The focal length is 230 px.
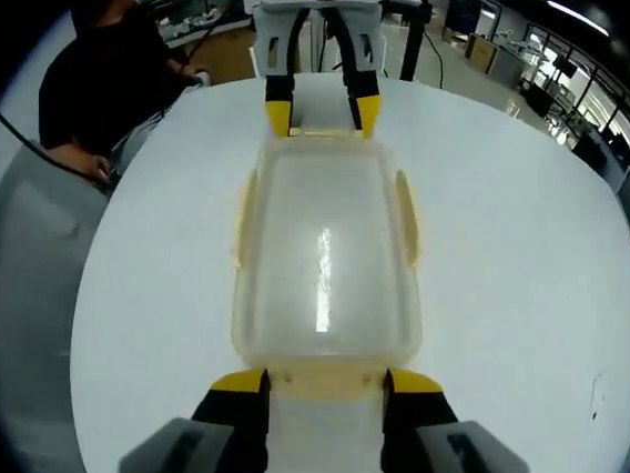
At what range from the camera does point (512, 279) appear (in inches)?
5.46

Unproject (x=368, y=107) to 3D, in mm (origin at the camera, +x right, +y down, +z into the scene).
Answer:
(45, -114, 178)

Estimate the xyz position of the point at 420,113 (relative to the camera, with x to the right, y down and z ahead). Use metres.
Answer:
(0.131, -0.158, 0.244)

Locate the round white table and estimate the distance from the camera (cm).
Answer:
(522,262), 14.5 cm

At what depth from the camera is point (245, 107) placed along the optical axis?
25.3 centimetres

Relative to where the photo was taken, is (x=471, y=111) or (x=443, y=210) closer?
(x=443, y=210)

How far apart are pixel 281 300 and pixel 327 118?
0.642ft

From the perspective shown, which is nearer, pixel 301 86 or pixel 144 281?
pixel 144 281

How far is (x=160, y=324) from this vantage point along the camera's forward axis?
0.13 metres

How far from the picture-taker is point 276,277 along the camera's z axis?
0.14 meters

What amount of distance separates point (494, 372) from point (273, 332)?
0.508 ft

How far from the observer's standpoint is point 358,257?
141 millimetres

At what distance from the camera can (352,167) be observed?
190 millimetres

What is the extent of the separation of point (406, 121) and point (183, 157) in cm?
24.8

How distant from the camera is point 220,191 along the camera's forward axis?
0.601 ft

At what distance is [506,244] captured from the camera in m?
0.15

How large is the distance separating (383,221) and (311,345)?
0.312ft

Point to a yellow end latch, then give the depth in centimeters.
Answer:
(325, 385), 10.1 centimeters
